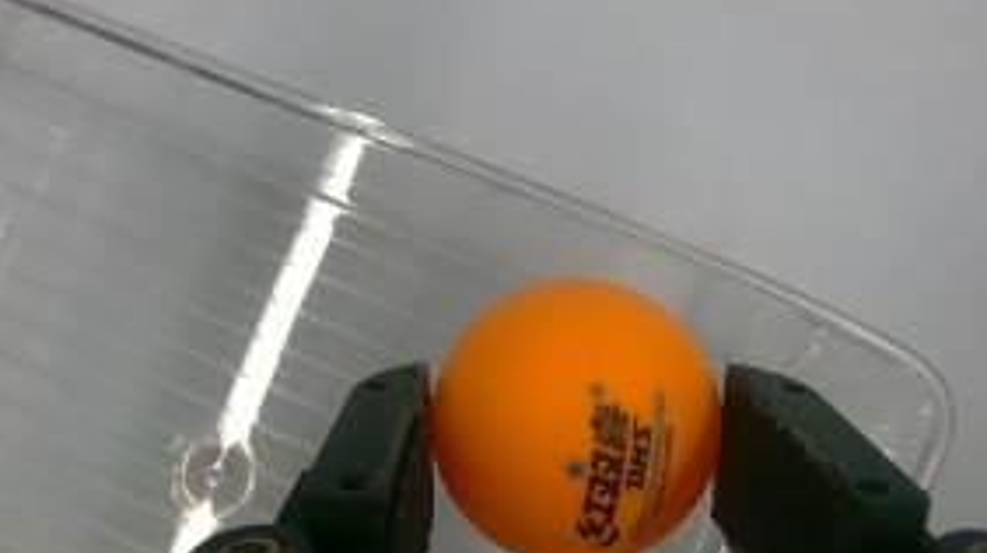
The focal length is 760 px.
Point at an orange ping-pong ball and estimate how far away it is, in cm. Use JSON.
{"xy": [575, 421], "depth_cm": 7.8}
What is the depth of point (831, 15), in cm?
19.2
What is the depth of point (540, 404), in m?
0.08
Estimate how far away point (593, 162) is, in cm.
19.6
